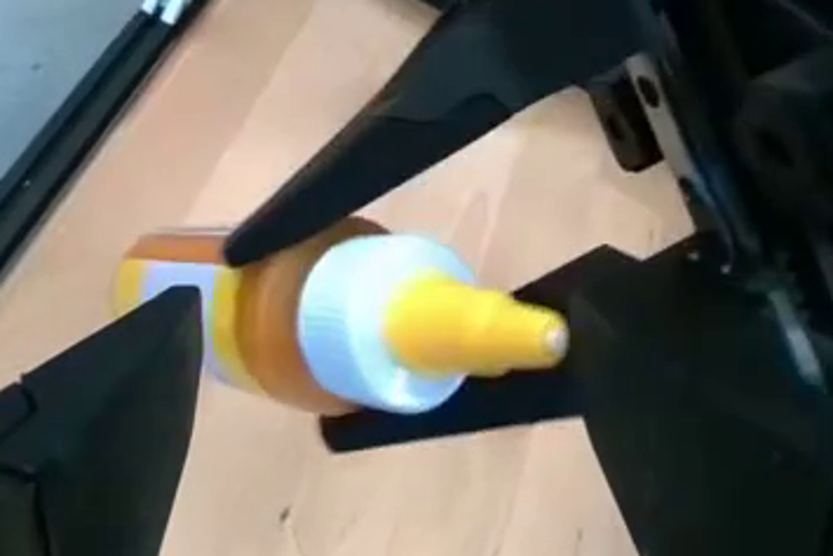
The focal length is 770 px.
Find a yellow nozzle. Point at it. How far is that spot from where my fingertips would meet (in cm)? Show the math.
Where the fingertips would meet: pixel (396, 325), depth ≈ 10.9 cm
Yellow nozzle: pixel (458, 329), depth ≈ 11.1 cm
Forward = object depth − fingertip depth = 11.1 − 10.9 = 0.2 cm
Right of the fingertips ≈ 0.9 cm
Down from the fingertips ≈ 0.1 cm
Total distance = √(forward² + right² + down²) = √(0.2² + 0.9² + 0.1²) = 0.9 cm
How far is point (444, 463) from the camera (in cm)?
33.3
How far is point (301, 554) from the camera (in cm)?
30.0
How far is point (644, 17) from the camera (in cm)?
11.1
